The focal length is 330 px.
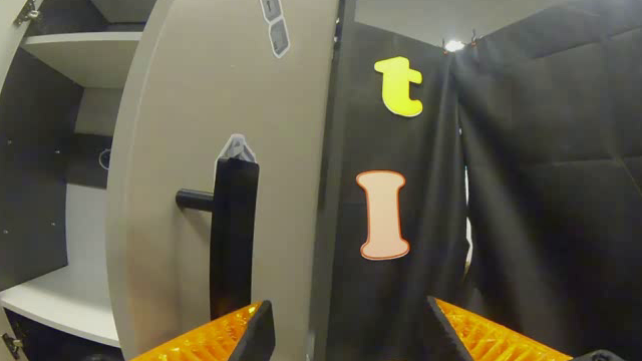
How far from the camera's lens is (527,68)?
2.639ft

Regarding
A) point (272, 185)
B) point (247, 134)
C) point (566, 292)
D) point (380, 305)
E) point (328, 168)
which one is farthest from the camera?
point (380, 305)

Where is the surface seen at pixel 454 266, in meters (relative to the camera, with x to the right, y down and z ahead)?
(0.453, 0.339, 0.995)

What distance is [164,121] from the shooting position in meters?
0.15

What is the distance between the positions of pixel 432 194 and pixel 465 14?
1055 mm

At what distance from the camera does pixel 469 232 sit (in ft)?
3.35

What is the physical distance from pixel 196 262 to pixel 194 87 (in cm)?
11.3

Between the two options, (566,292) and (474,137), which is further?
(474,137)

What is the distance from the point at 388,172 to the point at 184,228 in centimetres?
87.8

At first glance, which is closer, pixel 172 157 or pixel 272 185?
pixel 172 157

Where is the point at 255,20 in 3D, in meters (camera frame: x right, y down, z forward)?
(-0.052, -0.136, 0.211)

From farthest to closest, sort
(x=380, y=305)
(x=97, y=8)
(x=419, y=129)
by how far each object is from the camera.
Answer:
(x=419, y=129) → (x=380, y=305) → (x=97, y=8)

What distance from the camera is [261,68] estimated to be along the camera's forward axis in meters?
0.23

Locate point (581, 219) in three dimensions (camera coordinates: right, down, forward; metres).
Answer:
(0.643, 0.119, 0.600)

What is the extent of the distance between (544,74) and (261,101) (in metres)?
0.93

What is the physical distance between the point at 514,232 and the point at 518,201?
0.11 m

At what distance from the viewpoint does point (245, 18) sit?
0.652 feet

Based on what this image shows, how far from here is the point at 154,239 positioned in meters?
0.14

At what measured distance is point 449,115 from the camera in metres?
1.11

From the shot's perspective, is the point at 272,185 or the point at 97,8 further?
the point at 97,8

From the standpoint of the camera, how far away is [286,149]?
0.28 m

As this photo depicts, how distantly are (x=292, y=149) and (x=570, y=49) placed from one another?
92.5cm

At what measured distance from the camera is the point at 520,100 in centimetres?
82.5
